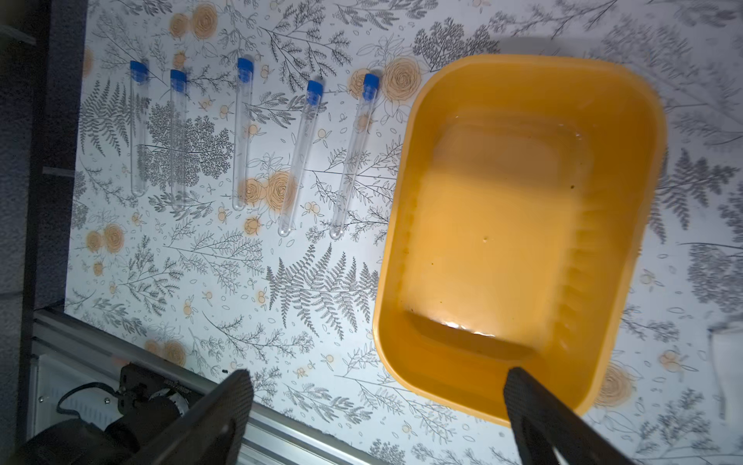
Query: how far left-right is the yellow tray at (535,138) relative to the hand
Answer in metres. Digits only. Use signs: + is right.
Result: 0.142
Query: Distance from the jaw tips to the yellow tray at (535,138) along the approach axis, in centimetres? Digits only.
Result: 18.4
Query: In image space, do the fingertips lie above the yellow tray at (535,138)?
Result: no
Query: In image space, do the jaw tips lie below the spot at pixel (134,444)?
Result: no
